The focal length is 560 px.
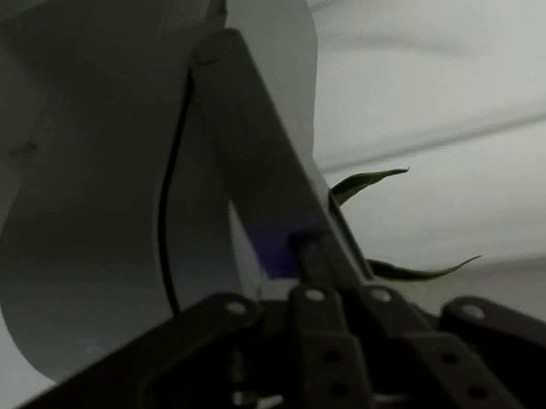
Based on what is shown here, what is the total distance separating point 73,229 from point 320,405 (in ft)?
0.544

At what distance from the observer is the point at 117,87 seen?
0.882 ft

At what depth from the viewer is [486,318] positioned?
12.2 centimetres

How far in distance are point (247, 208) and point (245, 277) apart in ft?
0.081

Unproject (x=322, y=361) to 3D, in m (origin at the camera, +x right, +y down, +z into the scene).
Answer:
(0.008, 0.027, 0.097)

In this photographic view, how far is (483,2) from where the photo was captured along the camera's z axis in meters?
0.621

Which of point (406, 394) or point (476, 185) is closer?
point (406, 394)

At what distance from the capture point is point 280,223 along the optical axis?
7.21 inches

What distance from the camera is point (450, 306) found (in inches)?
5.02

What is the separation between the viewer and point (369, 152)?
0.815 meters

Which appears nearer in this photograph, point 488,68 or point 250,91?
point 250,91

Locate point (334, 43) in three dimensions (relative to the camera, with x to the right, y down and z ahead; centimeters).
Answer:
(7.0, -19.0, 66.9)

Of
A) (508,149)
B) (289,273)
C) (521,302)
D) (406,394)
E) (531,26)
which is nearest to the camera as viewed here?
(406,394)

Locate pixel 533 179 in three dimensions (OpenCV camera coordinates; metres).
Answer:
(0.367, -0.035, 0.838)

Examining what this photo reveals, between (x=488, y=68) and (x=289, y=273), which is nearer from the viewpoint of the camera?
(x=289, y=273)

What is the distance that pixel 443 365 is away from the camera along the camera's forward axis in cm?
9.8

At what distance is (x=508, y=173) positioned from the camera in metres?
0.830

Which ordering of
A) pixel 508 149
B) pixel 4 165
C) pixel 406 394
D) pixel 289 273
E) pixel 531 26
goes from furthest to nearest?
pixel 508 149
pixel 531 26
pixel 4 165
pixel 289 273
pixel 406 394

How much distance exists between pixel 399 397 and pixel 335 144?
2.342 feet

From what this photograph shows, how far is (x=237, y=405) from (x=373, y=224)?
0.851m

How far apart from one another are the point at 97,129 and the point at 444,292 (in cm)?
92.1

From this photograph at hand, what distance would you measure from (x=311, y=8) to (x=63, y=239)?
0.489 meters

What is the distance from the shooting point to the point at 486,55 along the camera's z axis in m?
0.673
